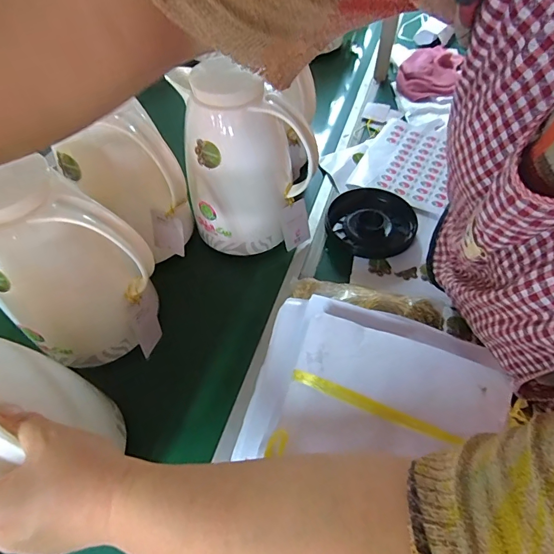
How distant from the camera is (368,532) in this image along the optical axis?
0.206 metres

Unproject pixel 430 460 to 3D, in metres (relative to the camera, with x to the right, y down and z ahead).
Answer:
(0.097, 0.116, 0.244)

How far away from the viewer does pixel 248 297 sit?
1.925ft

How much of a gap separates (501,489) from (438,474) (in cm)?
4.1

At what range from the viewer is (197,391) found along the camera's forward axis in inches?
19.77

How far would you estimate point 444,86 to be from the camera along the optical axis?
847 millimetres

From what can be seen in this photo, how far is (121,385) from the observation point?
49.5 cm

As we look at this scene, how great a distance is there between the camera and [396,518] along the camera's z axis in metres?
0.210

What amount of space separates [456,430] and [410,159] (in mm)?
551

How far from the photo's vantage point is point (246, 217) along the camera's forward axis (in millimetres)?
540

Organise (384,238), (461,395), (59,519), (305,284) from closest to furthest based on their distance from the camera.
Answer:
(59,519) → (461,395) → (305,284) → (384,238)

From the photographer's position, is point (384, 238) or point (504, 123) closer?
point (504, 123)

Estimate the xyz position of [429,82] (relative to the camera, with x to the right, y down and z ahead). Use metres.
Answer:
(0.337, -0.429, 0.854)

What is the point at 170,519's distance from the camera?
0.743 feet

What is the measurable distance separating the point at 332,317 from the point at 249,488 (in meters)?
0.190

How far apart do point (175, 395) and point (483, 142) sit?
1.423 ft

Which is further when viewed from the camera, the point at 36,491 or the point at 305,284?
the point at 305,284

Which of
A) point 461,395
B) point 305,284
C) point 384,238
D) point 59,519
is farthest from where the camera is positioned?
point 384,238

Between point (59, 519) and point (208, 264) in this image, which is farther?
point (208, 264)

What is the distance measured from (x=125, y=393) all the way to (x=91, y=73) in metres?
0.386

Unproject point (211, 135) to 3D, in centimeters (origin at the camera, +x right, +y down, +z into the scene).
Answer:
(-7.9, -17.0, 46.4)

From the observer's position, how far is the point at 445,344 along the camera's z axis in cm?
38.7

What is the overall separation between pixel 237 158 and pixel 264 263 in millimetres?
183
